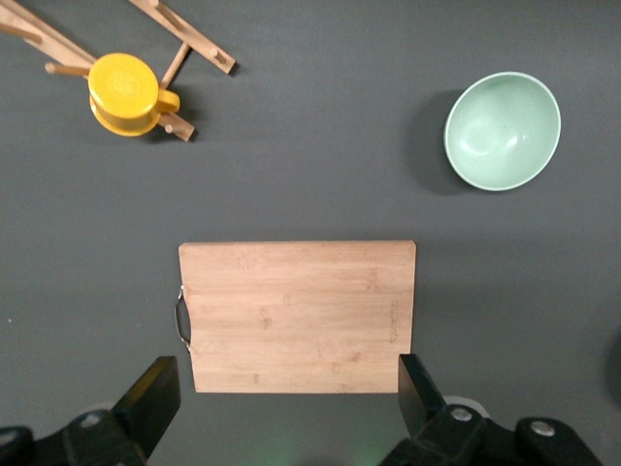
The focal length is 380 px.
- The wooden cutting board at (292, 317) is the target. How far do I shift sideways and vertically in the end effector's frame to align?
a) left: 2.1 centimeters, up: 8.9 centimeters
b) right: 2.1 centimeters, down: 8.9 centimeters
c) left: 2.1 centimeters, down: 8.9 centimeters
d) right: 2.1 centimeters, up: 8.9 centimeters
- c
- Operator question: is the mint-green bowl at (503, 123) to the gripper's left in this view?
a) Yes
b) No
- b
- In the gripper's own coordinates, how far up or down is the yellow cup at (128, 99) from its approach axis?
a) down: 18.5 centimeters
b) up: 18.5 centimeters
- b
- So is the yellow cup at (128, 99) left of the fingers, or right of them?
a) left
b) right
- a
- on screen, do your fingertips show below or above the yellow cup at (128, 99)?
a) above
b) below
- b
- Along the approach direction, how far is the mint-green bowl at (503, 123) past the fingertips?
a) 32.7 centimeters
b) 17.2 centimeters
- a
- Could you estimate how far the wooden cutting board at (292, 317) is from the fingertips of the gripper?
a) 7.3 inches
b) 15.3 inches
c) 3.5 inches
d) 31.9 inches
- b
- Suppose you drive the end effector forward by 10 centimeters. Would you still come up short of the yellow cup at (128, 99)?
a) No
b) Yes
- b
